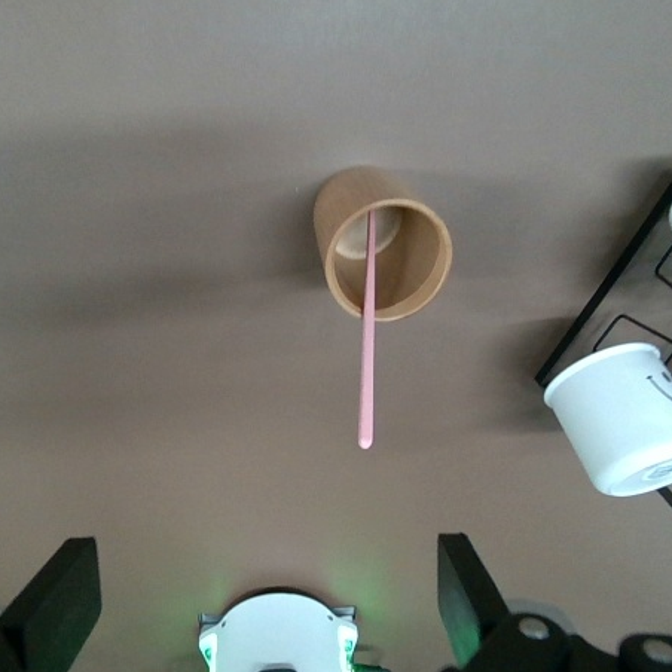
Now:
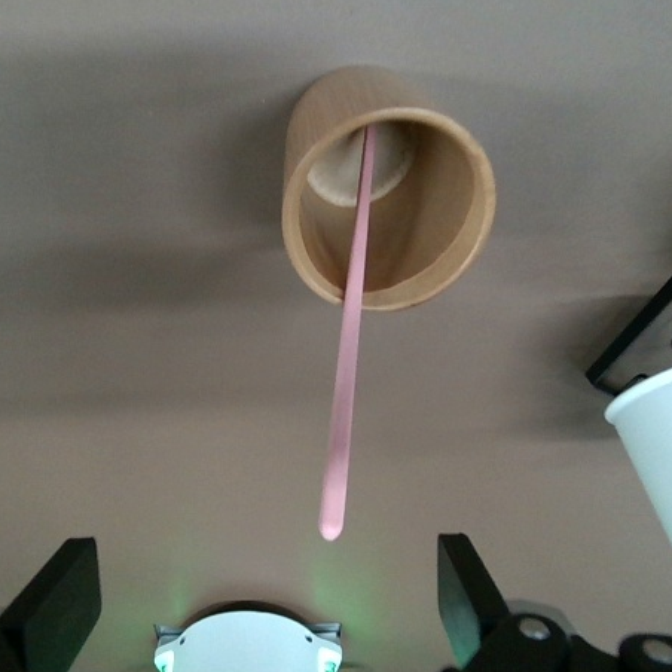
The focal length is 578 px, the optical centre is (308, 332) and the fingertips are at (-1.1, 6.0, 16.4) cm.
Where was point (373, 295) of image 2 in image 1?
[380, 311]
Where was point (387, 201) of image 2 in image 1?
[384, 253]
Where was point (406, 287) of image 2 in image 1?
[401, 306]
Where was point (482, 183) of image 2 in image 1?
[444, 241]
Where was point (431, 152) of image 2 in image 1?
[412, 221]
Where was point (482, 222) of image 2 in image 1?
[445, 264]
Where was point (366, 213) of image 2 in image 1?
[373, 261]
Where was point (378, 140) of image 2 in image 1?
[377, 217]
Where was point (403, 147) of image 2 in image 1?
[393, 218]
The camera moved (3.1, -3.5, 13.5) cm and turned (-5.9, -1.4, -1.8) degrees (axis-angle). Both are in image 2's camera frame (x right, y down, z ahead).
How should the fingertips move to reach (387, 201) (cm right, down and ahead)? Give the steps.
Match in image 1: (384, 253)
Lens distortion: small, but the point shifts too little to triangulate reliably
Estimated depth ≈ 32.0 cm
Right of the camera = (x - centre x) × depth / focal length = (387 - 308) × 32.0 / 578 = 4.4 cm
Down from the camera = (y - centre y) × depth / focal length = (201 - 332) × 32.0 / 578 = -7.3 cm
Offset = (right, down, depth) - fingertips = (4.4, -7.3, 32.0) - (-1.1, 6.0, 16.4) = (5.5, -13.3, 15.6) cm
Between the fingers? no
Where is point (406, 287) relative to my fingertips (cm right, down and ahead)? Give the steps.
Match in image 1: (401, 306)
Lens distortion: small
Corrected for the turn = (401, 306) rotated by (5.9, 1.4, 1.8) degrees = (418, 249)
Shift in y = 249 - 287 = -38 px
Pixels from centre = 249 - 332 = -83 px
Depth = (focal length × move down - pixels from centre × move ahead) / shift = (578 × (-3.5) - (-83) × 13.5) / (-38) = (-2023 - (-1120.5)) / (-38) = -902.5 / (-38) = 23.8 cm
Right of the camera = (x - centre x) × depth / focal length = (406 - 308) × 23.8 / 578 = 4.0 cm
Down from the camera = (y - centre y) × depth / focal length = (287 - 332) × 23.8 / 578 = -1.9 cm
Offset = (right, down, depth) - fingertips = (4.0, -1.9, 23.8) - (-1.1, 6.0, 16.4) = (5.1, -7.9, 7.4) cm
Between the fingers? no
